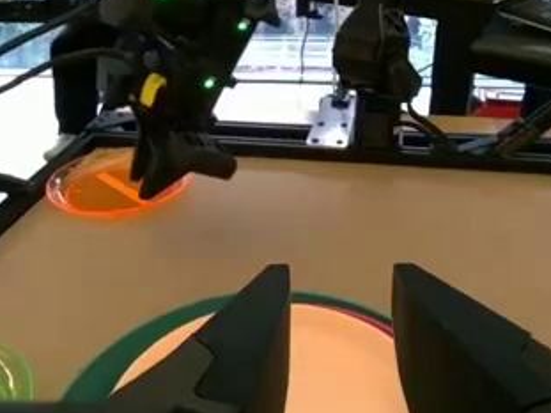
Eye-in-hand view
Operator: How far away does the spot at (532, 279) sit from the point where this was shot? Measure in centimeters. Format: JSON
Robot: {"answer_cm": 48.5}
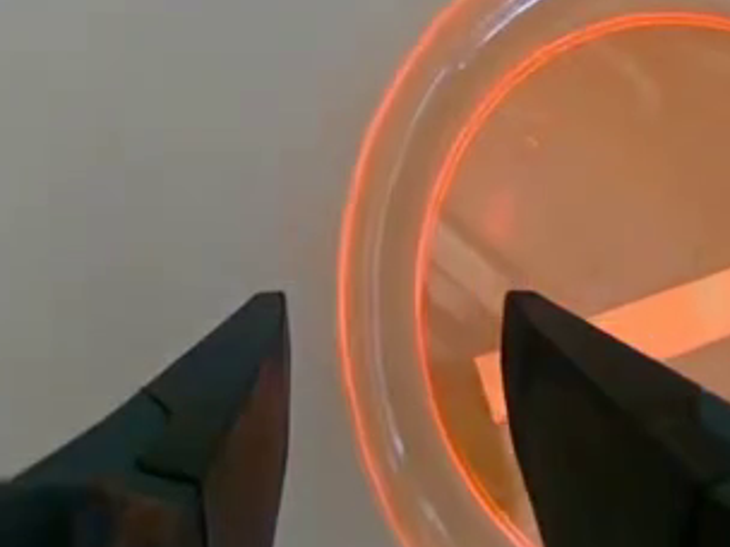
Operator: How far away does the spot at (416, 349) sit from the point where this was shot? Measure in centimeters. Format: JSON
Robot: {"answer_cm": 14.5}
